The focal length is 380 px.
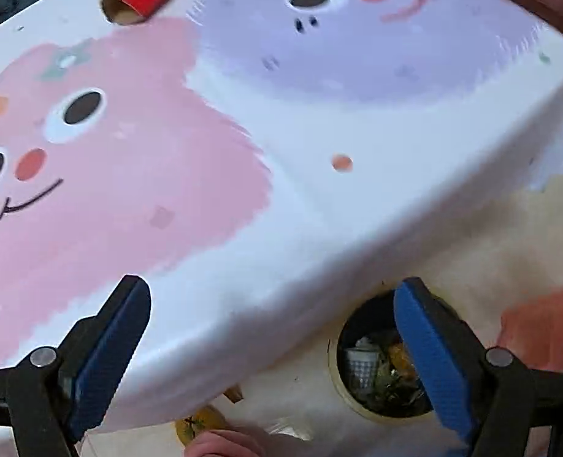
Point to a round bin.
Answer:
[377,410]

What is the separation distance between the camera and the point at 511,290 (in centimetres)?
82.9

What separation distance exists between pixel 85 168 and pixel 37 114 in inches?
4.67

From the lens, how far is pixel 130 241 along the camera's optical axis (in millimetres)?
224

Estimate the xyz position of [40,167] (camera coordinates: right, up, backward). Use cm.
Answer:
(-20.0, 4.5, -26.5)

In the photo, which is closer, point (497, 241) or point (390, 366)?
point (390, 366)

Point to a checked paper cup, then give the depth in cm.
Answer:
[362,363], 69.4 cm

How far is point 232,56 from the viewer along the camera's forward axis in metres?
0.299

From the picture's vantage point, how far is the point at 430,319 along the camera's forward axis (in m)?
0.091

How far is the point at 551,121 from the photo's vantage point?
264 millimetres

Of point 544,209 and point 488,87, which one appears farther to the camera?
point 544,209

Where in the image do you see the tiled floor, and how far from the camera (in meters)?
[559,231], 0.875 meters

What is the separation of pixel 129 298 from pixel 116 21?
39.8cm

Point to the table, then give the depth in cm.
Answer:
[345, 120], 25.1 cm

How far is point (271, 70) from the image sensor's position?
0.284 meters

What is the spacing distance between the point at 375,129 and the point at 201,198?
0.125 meters

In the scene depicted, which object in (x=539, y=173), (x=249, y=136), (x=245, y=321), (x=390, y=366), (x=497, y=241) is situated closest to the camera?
(x=245, y=321)

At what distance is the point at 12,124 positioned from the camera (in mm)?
302

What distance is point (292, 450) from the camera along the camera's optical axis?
73.7 centimetres

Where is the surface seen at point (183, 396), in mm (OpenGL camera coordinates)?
(-63, -113, -227)

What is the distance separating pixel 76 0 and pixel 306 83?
0.437 metres
